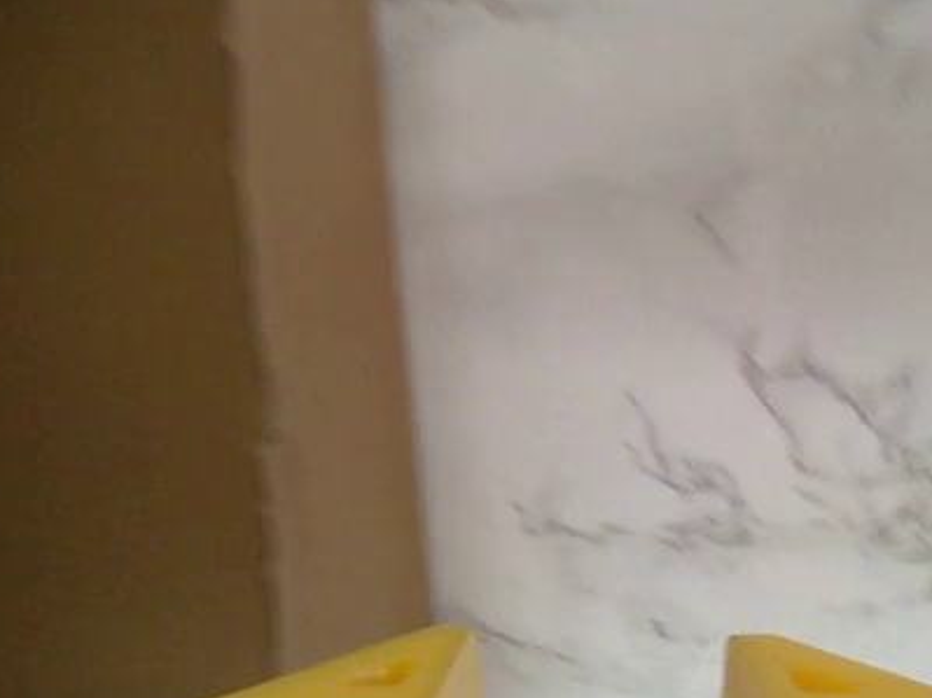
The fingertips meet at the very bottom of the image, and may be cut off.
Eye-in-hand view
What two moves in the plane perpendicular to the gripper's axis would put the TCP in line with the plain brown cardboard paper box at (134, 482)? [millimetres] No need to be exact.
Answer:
You'd move 114 mm to the left and 56 mm down.
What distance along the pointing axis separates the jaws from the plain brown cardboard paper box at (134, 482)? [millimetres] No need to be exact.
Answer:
Approx. 114 mm.
